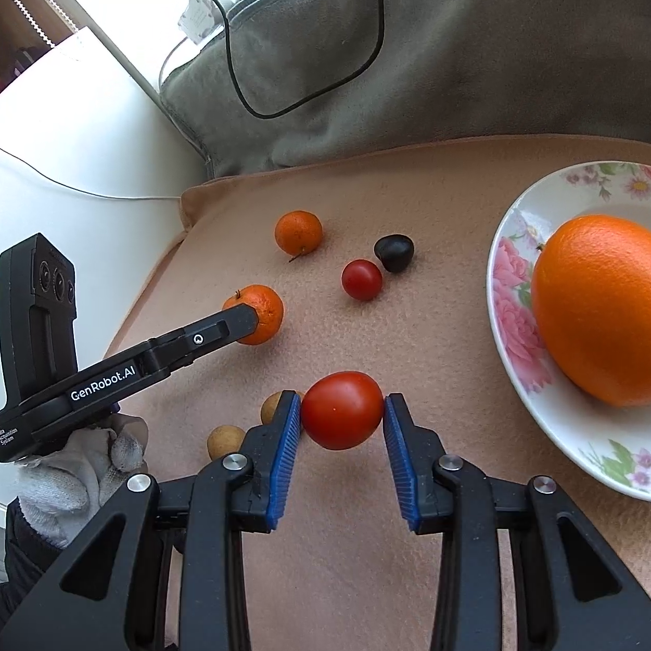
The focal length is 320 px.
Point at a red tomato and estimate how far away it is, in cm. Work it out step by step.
Pixel: (343, 406)
Edge pixels: (309, 435), (376, 384)
Apparent size = √((376 - 309)² + (435 - 384)²) = 84 px
True size ≈ 3.1 cm
Depth = focal length · true size / apparent size = 320 · 3.1 / 84 = 11.8 cm
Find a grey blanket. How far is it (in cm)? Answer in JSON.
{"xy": [459, 91], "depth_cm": 17.4}
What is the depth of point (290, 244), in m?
0.243
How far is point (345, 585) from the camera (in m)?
0.107
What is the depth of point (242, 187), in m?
0.378
